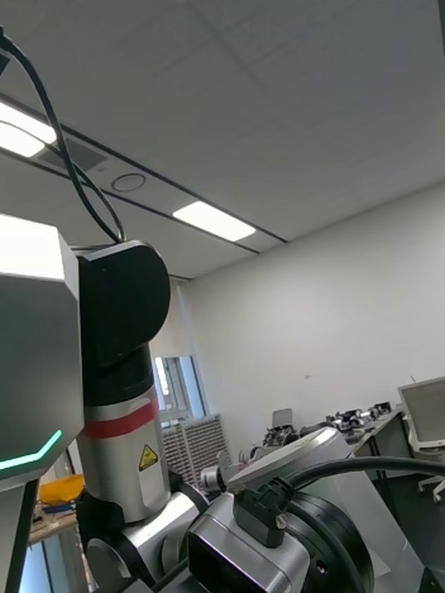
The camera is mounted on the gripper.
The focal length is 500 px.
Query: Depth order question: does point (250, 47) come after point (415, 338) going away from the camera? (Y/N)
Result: N
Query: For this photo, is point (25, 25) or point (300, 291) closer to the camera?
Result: point (25, 25)
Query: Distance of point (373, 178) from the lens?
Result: ~450 centimetres
